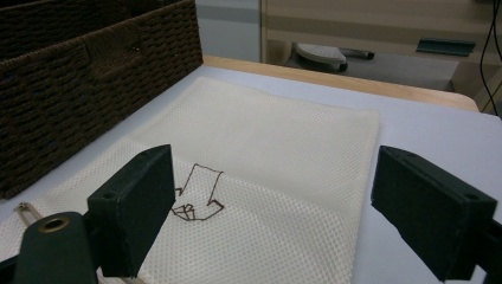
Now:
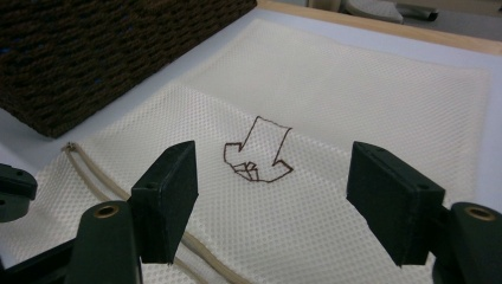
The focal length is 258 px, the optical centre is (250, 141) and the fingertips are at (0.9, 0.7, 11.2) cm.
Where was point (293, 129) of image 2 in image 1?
[223, 173]
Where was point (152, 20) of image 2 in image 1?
[103, 87]
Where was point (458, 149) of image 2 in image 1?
[353, 177]
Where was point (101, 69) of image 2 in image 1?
[55, 133]
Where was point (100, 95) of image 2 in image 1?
[54, 155]
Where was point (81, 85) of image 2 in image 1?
[35, 149]
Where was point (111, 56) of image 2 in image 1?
[65, 120]
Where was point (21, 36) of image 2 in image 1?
out of view
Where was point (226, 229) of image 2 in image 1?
[163, 264]
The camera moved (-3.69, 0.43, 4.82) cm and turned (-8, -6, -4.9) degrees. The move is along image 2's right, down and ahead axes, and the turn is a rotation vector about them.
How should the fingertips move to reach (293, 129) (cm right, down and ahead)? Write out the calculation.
In image 1: (223, 173)
Lens distortion: small
With the camera's turn undone = (223, 173) rotated by (8, 6, 4.9) degrees = (249, 136)
Shift in x = 249 − 293 = -44 px
Pixels from centre = 249 − 250 = -1 px
Depth = (focal length × move right − pixels from centre × move ahead) ÷ shift = (258 × (-3.69) − (-1) × 4.82) ÷ (-44) = (-952.02 − (-4.82)) ÷ (-44) = -947.2 ÷ (-44) = 21.5 cm
Right of the camera = (x − centre x) × depth ÷ focal length = (293 − 250) × 21.5 ÷ 258 = 3.6 cm
Down from the camera = (y − centre y) × depth ÷ focal length = (129 − 141) × 21.5 ÷ 258 = -1.0 cm
Offset = (right, down, depth) − fingertips = (3.6, -1.0, 21.5) − (0.9, 0.7, 11.2) = (2.7, -1.7, 10.3) cm
Between the fingers? no
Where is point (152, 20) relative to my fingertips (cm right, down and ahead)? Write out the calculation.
In image 1: (103, 87)
Lens distortion: small
With the camera's turn undone = (103, 87) rotated by (8, 6, 4.9) degrees = (138, 41)
Shift in y = 41 − 20 = 21 px
Pixels from centre = 41 − 141 = -100 px
Depth = (focal length × move down − pixels from centre × move ahead) ÷ shift = (258 × 0.43 − (-100) × 4.82) ÷ 21 = (110.94 − (-482)) ÷ 21 = 592.94 ÷ 21 = 28.2 cm
Right of the camera = (x − centre x) × depth ÷ focal length = (152 − 250) × 28.2 ÷ 258 = -10.7 cm
Down from the camera = (y − centre y) × depth ÷ focal length = (20 − 141) × 28.2 ÷ 258 = -13.2 cm
Offset = (right, down, depth) − fingertips = (-10.7, -13.2, 28.2) − (0.9, 0.7, 11.2) = (-11.6, -13.9, 17.0) cm
Between the fingers? no
